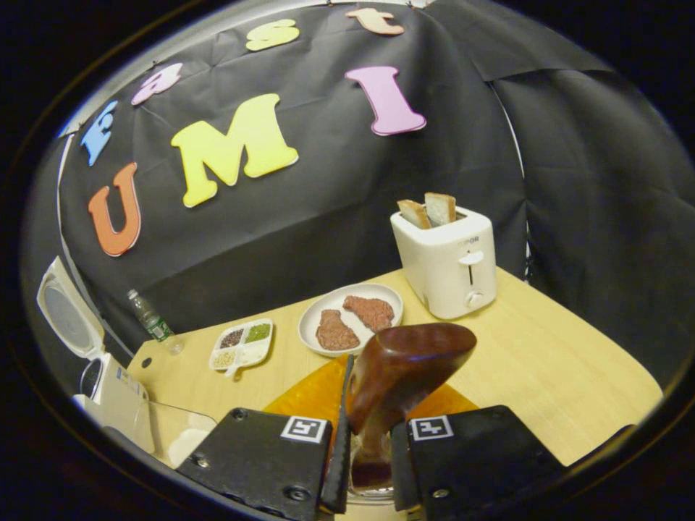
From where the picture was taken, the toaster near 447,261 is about 11.1 inches away.
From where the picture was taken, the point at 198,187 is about 21.0 inches away.
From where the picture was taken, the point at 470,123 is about 22.2 inches away.
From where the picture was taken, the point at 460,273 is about 11.3 inches away.
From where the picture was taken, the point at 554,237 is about 22.7 inches away.
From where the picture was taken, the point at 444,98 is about 21.1 inches away.
